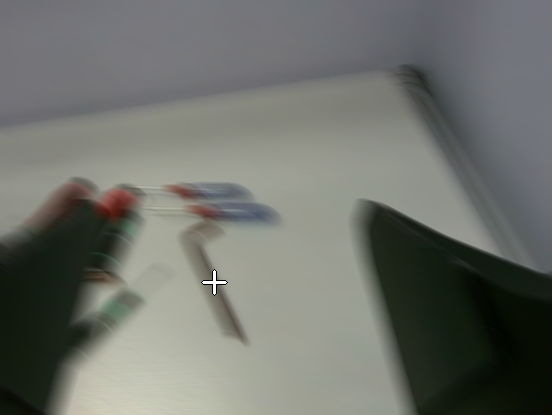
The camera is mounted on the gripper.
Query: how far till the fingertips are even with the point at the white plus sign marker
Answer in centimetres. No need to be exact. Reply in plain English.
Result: Depth-wise, along the approach, the point at the white plus sign marker lies in front of the fingers by 13 centimetres.
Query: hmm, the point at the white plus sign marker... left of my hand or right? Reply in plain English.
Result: To grasp the point at the white plus sign marker, the jaws have to slide left.
